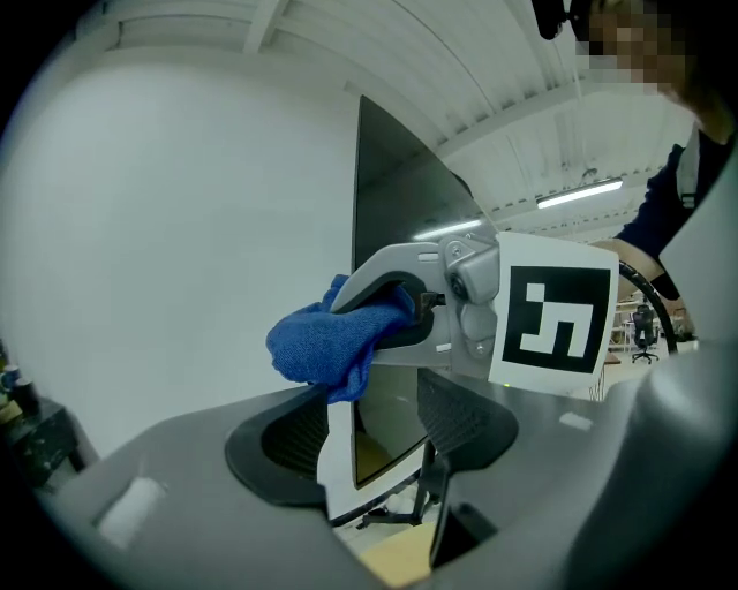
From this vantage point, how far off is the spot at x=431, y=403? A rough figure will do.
Estimated at 8 cm.
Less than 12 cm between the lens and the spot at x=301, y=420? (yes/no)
yes
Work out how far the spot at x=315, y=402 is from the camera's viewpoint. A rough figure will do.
Estimated at 8 cm.
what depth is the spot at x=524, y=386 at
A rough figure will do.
It's 7 cm away.
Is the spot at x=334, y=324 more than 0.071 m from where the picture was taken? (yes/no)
yes
